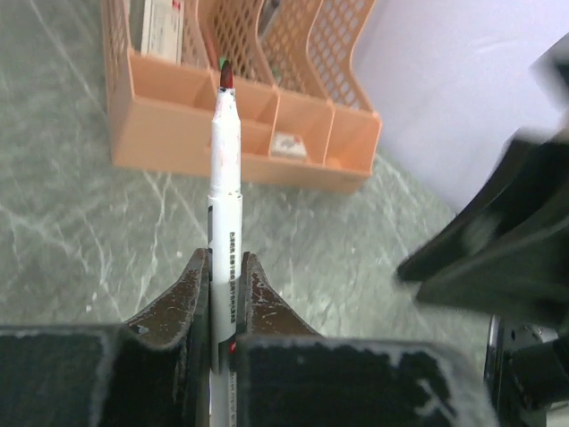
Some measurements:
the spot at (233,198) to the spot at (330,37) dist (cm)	57.4
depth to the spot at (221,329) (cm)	10.3
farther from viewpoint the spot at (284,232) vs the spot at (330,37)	spot at (330,37)
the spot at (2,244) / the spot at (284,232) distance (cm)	26.9
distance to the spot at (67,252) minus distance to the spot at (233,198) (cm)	18.9
